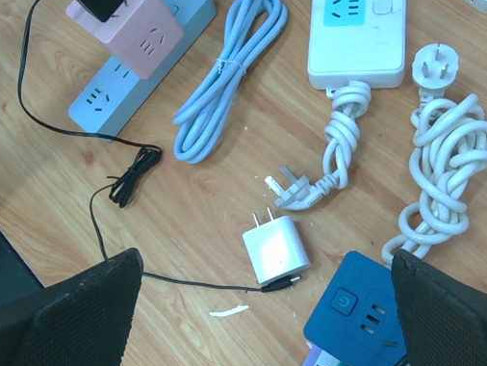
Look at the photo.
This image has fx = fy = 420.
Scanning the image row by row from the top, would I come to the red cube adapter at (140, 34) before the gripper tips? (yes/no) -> yes
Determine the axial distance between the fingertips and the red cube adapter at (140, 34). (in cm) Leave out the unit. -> 24.5
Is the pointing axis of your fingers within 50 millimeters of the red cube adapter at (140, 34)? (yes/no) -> no
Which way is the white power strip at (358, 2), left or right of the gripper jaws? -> right
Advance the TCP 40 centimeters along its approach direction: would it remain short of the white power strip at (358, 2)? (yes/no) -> no
